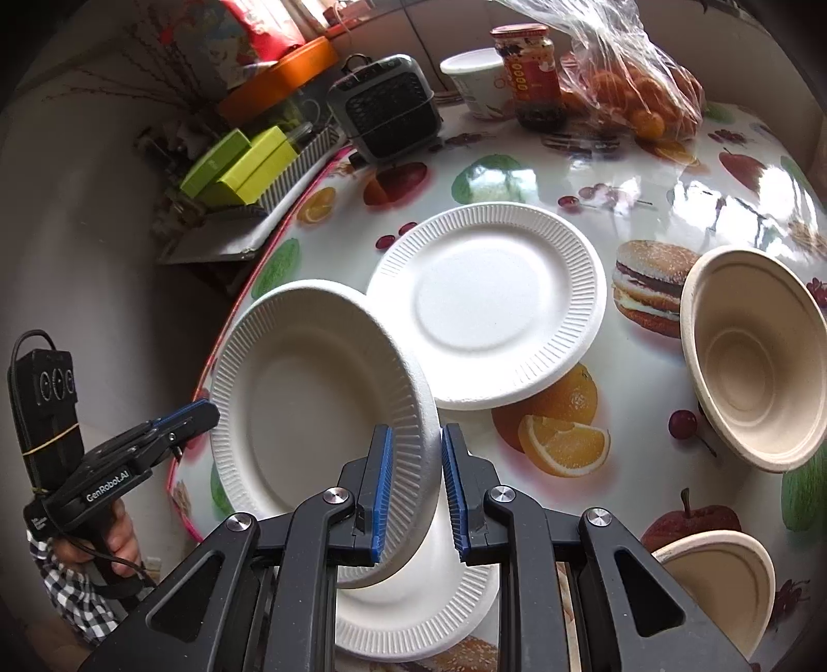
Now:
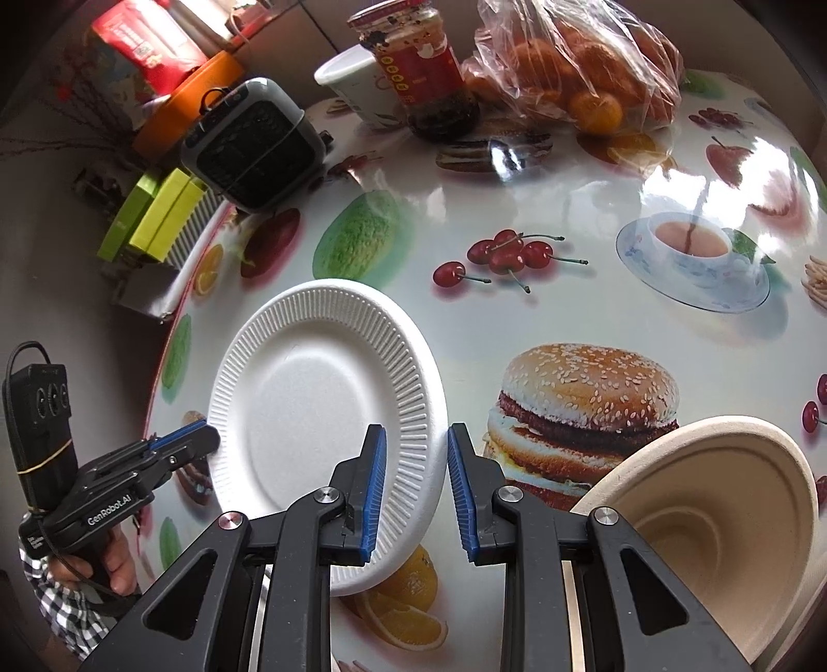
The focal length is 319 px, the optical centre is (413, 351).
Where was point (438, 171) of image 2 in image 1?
[544, 149]
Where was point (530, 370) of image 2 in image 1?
[631, 251]
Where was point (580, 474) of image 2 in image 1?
[673, 308]
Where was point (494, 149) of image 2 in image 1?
[581, 140]
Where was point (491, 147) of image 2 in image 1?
[579, 139]
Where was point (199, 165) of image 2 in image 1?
[346, 108]
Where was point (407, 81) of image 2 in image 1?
[527, 84]
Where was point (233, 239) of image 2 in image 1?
[346, 183]
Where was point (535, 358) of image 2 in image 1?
[632, 245]
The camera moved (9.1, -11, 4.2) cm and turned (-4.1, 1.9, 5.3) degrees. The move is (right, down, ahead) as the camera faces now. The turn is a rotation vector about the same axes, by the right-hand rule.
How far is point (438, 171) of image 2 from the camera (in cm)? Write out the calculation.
Same point in image 1: (544, 149)
Lens distortion: too large to triangulate
Estimated depth ≈ 21.5 cm
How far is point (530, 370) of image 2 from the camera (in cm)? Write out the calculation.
Same point in image 1: (631, 251)
Lens distortion: too large to triangulate
Estimated depth ≈ 14.4 cm
